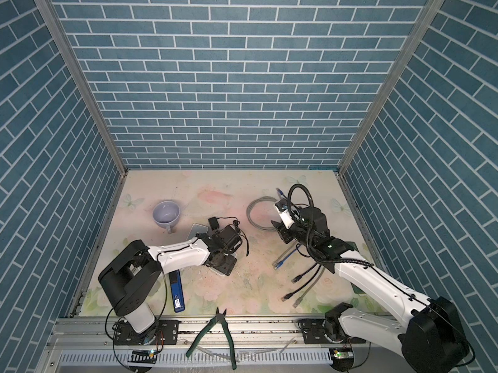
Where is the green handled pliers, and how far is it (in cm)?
(219, 316), 78.0 cm
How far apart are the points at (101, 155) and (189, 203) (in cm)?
46.8
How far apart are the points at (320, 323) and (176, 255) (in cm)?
57.8
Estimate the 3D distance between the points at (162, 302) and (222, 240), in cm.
35.1
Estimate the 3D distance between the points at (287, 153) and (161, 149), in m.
0.652
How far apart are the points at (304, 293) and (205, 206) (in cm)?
54.6
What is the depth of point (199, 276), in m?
0.874
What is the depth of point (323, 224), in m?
0.620
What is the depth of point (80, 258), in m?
0.908
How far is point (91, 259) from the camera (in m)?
0.966
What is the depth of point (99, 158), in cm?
105.9
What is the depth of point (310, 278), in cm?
86.9
